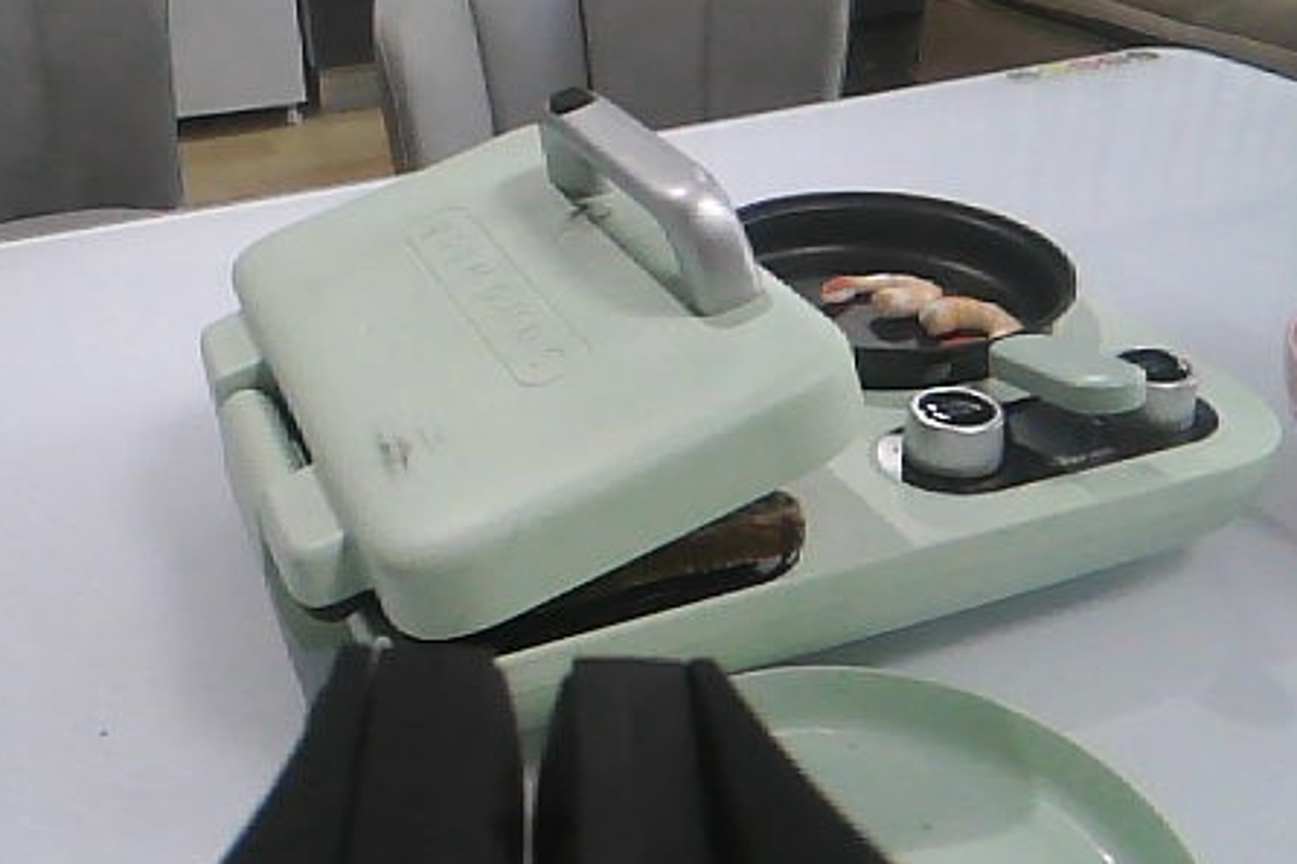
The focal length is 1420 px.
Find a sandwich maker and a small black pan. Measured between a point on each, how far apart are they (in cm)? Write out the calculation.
Sandwich maker: pixel (551, 414), depth ≈ 43.6 cm
Small black pan: pixel (809, 240), depth ≈ 67.5 cm
Difference across the image ≈ 14.9 cm
Depth difference = 67.5 - 43.6 = 23.9 cm
Straight-line distance = √(difference across the image² + depth difference²) = √(14.9² + 23.9²) = 28.2 cm
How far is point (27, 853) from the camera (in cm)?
44.1
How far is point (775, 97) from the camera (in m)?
1.432
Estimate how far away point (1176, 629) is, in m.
0.516
